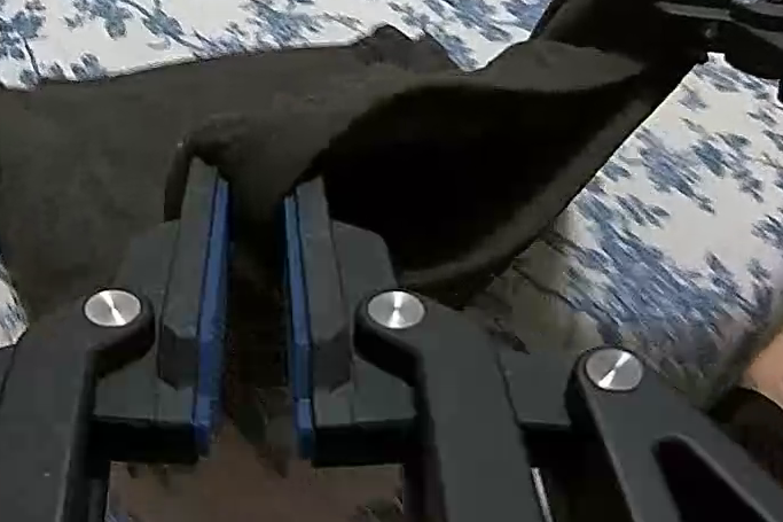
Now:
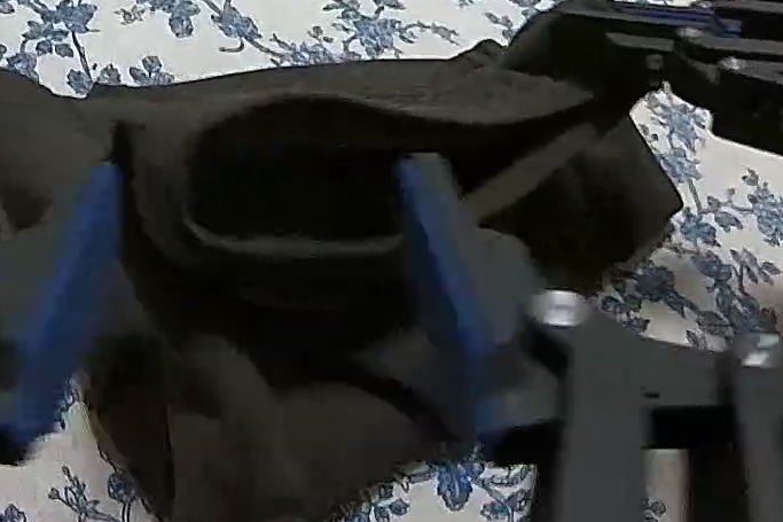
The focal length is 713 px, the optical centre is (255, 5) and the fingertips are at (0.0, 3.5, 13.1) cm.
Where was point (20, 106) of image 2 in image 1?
out of view
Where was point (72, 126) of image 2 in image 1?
[24, 112]
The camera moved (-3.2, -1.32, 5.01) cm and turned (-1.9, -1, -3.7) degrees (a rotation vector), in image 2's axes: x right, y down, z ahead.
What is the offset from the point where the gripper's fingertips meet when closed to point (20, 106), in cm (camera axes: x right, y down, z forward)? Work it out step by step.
In image 1: out of view, so can't triangulate
Depth by eye ≈ 21.7 cm
Right of the camera ≈ -7.5 cm
Down from the camera ≈ 3.2 cm
From the fingertips = (right, down, depth) − fingertips = (-7.5, 3.2, 21.7) − (0.0, 3.5, 13.1) = (-7.5, -0.3, 8.6) cm
Between the fingers? no
